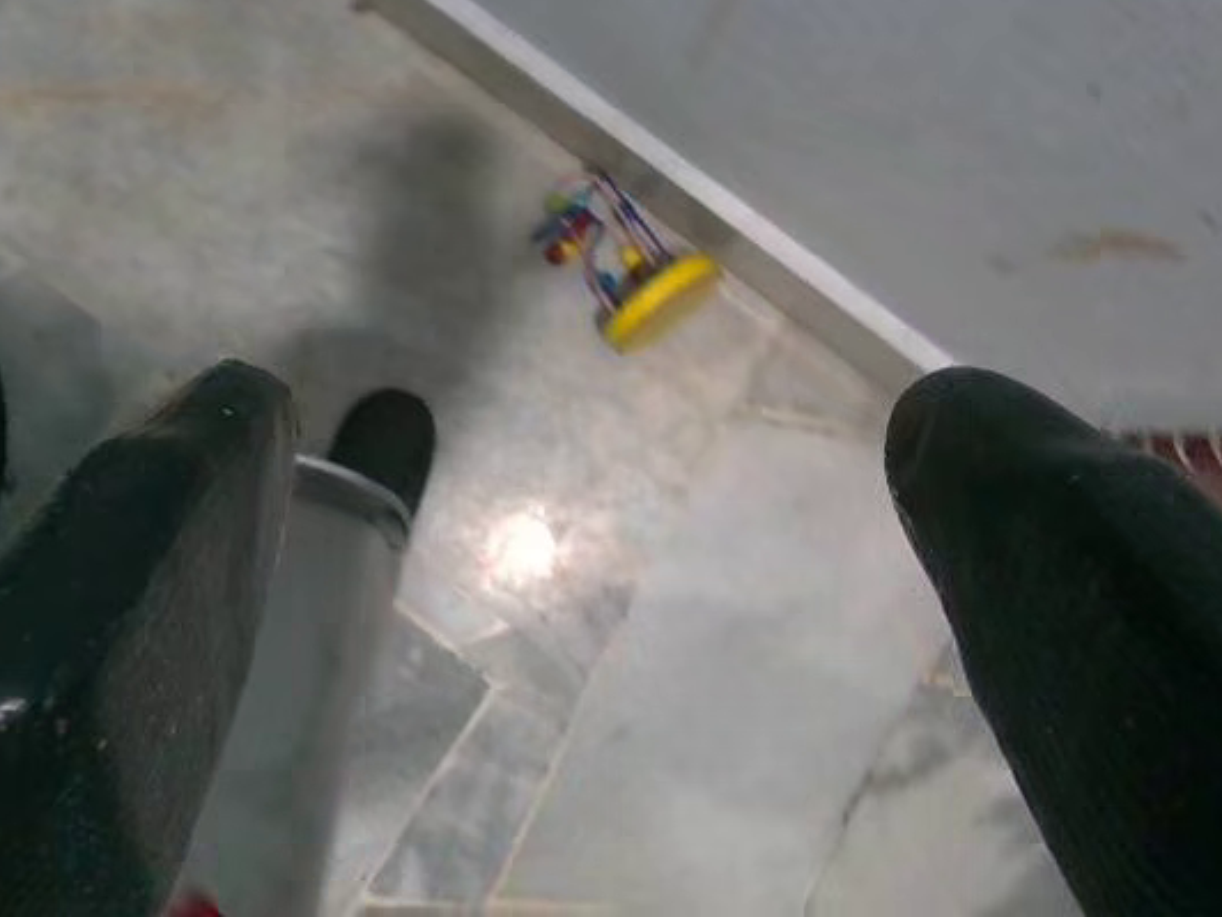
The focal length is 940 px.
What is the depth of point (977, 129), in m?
0.350
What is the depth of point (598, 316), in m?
0.656
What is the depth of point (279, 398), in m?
0.098
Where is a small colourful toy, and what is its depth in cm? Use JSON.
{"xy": [658, 286], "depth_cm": 57.3}
